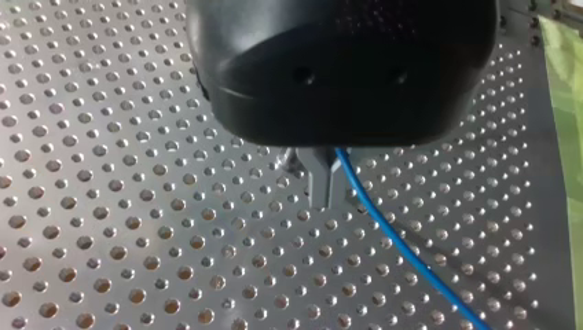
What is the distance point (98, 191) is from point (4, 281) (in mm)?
69

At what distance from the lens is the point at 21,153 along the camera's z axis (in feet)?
0.866

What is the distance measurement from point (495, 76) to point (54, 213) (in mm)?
383

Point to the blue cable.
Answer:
(404,250)

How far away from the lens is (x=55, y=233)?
24.7 centimetres

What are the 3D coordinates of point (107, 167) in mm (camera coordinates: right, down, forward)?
(-123, -7, 273)

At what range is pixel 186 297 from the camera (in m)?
0.243

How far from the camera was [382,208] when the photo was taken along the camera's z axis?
301 millimetres

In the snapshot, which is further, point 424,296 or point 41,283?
point 424,296

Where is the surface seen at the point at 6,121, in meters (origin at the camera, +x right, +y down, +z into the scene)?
(-0.189, -0.037, 0.273)

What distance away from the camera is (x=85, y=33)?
0.318 meters

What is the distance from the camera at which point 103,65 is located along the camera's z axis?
0.311 metres

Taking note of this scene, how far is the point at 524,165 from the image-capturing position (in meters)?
0.353

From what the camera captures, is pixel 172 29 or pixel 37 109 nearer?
pixel 37 109

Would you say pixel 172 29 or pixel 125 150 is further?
pixel 172 29

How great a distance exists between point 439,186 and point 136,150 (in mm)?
222

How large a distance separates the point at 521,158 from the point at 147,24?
328mm

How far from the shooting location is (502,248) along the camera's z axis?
12.05 inches
